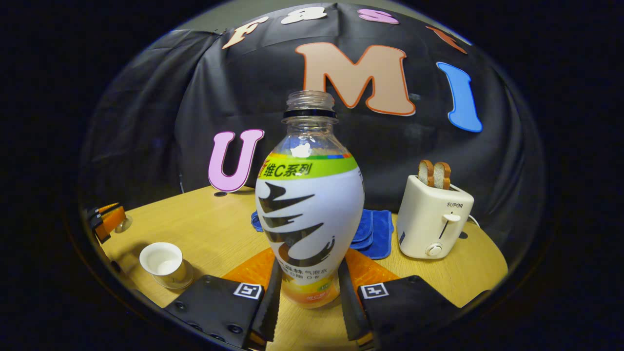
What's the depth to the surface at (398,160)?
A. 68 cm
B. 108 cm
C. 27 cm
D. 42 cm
D
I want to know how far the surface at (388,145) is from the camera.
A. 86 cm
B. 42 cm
B
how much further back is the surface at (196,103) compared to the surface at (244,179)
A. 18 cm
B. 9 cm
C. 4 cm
B
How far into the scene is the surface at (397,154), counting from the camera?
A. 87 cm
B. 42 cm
B
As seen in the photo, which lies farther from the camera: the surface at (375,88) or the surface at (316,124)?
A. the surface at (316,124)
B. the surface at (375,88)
B
